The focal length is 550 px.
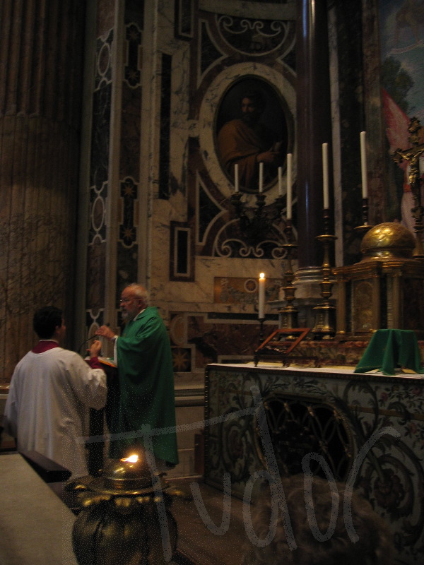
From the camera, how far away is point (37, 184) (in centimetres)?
646

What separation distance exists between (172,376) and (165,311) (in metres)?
1.70

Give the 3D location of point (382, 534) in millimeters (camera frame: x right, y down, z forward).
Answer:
(273, 402, 877)

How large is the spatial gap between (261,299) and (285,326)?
61cm

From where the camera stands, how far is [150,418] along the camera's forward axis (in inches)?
188

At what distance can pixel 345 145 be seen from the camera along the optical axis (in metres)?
6.51

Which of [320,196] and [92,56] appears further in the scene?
[92,56]

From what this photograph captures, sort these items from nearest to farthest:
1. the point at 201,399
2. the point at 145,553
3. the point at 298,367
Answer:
1. the point at 145,553
2. the point at 298,367
3. the point at 201,399

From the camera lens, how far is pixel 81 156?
7031 mm

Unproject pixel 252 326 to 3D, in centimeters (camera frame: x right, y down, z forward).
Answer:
(52, 56, 698)

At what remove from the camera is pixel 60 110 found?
6762 mm

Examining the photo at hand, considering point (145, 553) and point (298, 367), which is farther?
point (298, 367)

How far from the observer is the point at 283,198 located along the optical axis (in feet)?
22.2

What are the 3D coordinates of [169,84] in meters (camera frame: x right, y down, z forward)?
(-0.53, -2.49, 6.90)

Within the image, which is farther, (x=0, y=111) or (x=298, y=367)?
(x=0, y=111)

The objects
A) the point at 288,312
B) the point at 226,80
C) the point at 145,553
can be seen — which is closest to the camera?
the point at 145,553

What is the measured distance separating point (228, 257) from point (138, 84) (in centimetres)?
240

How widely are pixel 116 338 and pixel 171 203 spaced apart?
95.3 inches

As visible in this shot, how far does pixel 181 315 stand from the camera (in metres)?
6.64

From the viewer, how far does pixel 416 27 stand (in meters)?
5.91

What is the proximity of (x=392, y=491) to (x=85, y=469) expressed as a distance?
1831mm

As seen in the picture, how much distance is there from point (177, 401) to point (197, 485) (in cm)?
145

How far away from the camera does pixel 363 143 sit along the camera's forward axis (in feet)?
14.1
